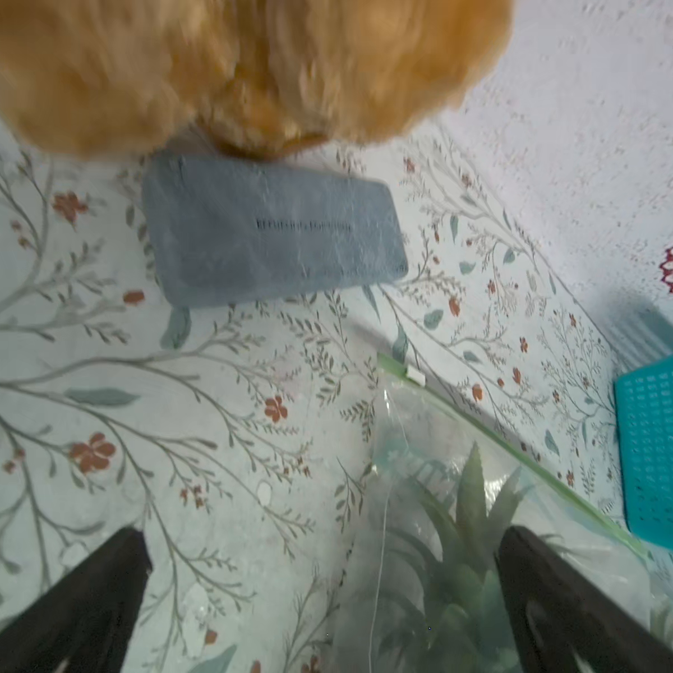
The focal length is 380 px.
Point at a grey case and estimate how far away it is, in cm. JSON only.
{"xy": [255, 230], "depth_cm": 19.7}
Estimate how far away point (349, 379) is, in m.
0.253
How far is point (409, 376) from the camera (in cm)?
28.2
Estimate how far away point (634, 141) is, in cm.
38.5
